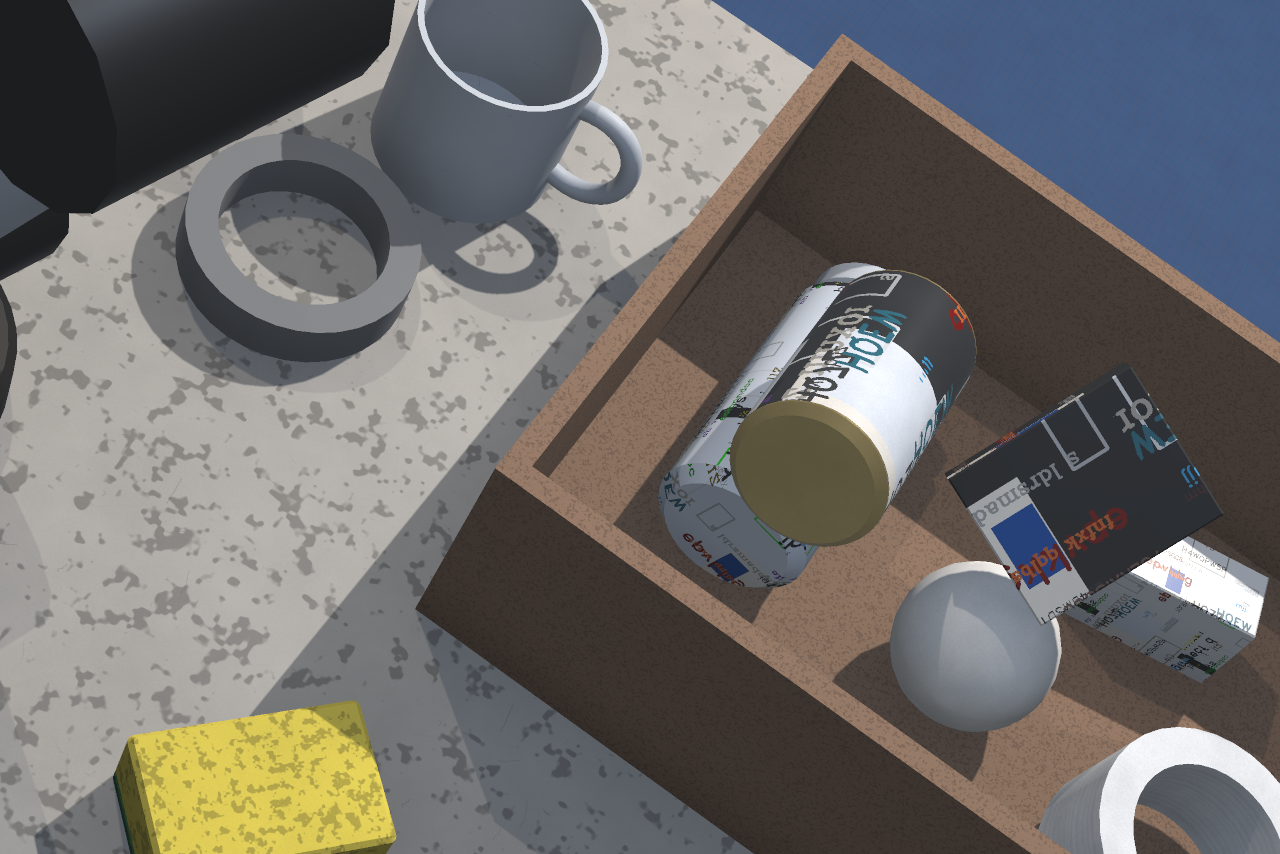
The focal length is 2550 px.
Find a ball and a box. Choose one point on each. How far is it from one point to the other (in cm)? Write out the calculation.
Ball: pixel (972, 648), depth ≈ 106.2 cm
Box: pixel (1084, 493), depth ≈ 104.1 cm
Gap across the image ≈ 7.8 cm
Depth gap = 106.2 - 104.1 = 2.1 cm
Total distance = sqrt(gap across the image^2 + depth gap^2) = sqrt(7.8^2 + 2.1^2) = 8.1 cm
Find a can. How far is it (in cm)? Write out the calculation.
Pixel: (853, 409)
Edge pixels: (786, 363), (923, 450)
Size in the image = sqrt((923 - 786)^2 + (450 - 363)^2) = 162 px
Physical size ≈ 6.4 cm
Depth = focal length * physical size / size in the image = 2550 * 6.4 / 162 = 100.7 cm
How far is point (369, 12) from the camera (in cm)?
73.3
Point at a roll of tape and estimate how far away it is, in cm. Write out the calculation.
Pixel: (272, 313)
Edge pixels: (186, 203), (409, 292)
Size in the image = sqrt((409 - 186)^2 + (292 - 203)^2) = 240 px
Physical size ≈ 10.3 cm
Depth = focal length * physical size / size in the image = 2550 * 10.3 / 240 = 109.4 cm
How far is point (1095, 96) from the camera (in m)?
2.349
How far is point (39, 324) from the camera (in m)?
1.073
